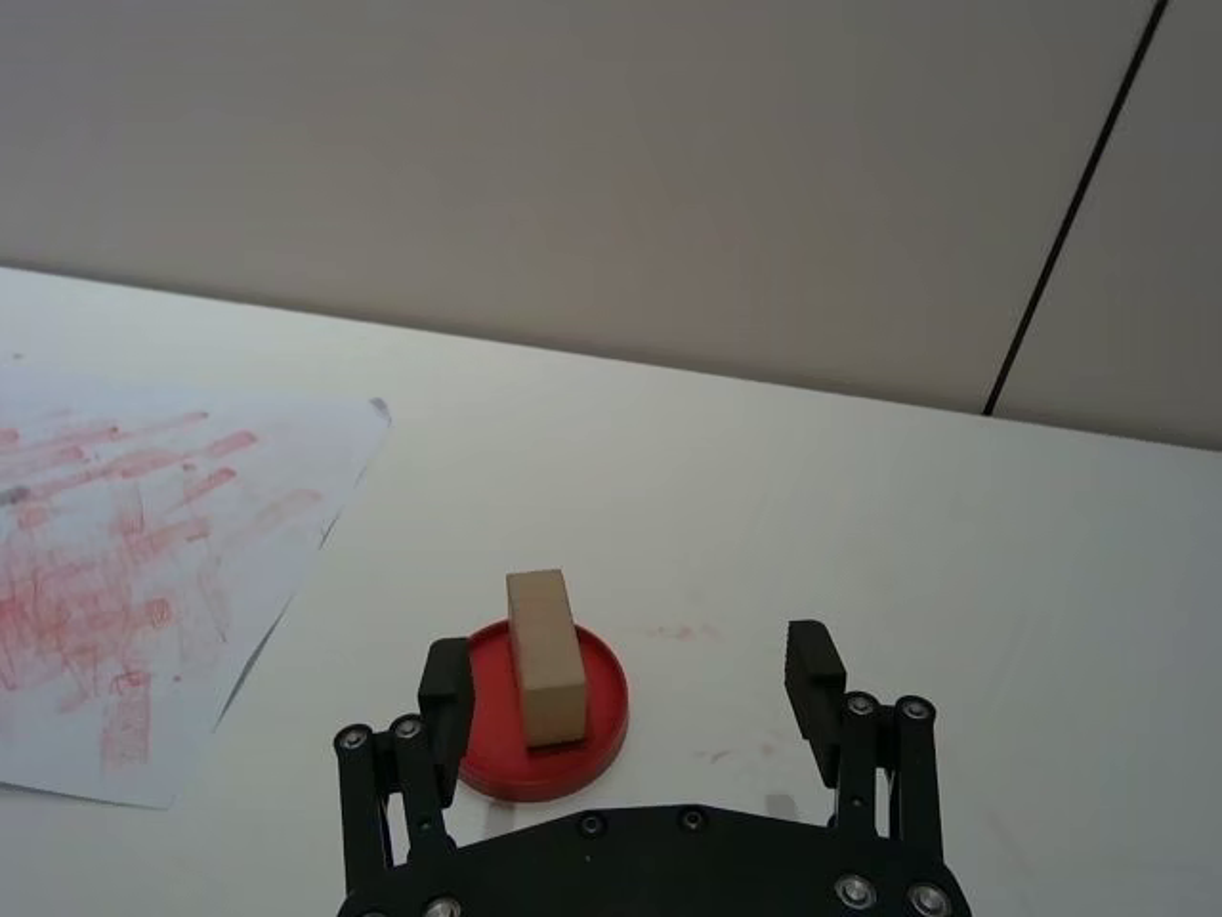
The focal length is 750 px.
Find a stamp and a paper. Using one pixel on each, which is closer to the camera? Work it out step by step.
Stamp: at (545, 660), depth ≈ 22.6 cm
Paper: at (115, 575), depth ≈ 28.2 cm
Compare the depths: 22.6 < 28.2
Answer: stamp
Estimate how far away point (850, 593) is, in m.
0.31
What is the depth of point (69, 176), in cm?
40.3
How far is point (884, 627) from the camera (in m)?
0.30
